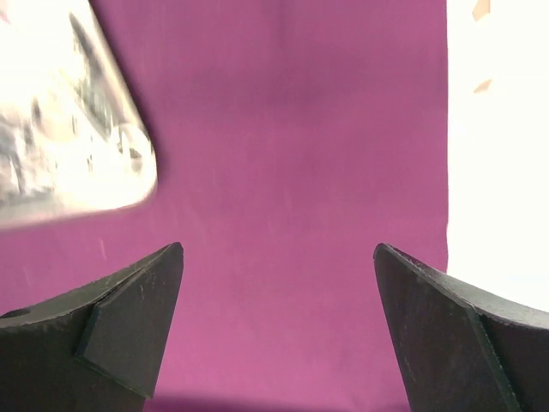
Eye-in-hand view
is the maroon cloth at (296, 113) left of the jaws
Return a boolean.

False

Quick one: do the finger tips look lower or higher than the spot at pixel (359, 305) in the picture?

Higher

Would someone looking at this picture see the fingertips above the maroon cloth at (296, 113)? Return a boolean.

False

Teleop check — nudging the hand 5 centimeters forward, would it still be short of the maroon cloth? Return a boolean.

True

